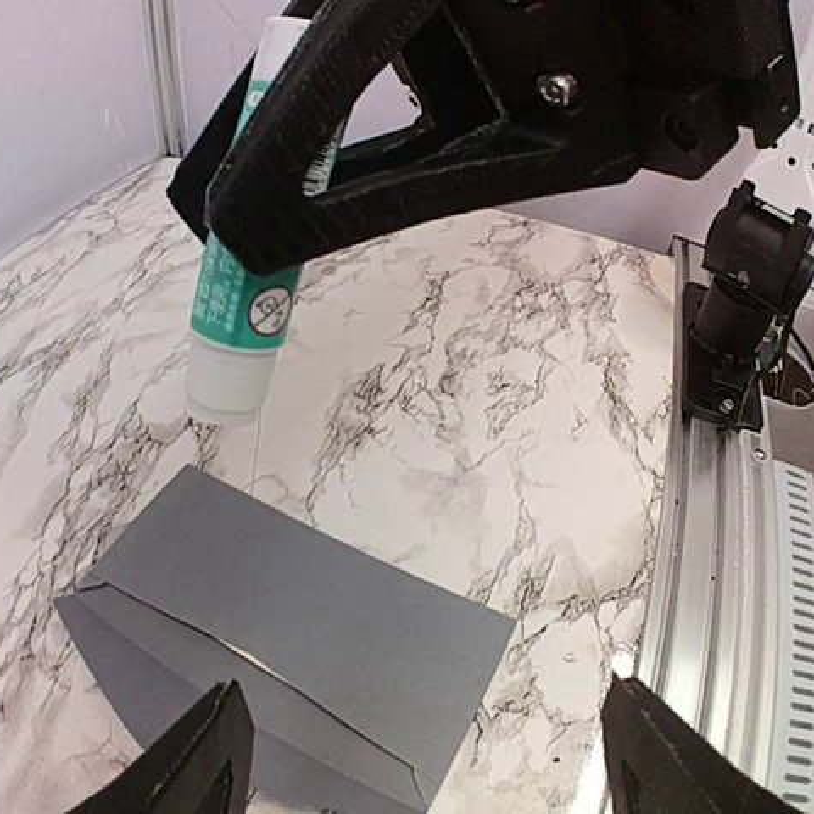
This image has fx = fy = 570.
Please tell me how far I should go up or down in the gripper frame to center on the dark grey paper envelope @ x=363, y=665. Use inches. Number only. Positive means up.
-5.1

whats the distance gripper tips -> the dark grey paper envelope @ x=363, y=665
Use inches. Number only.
7.2

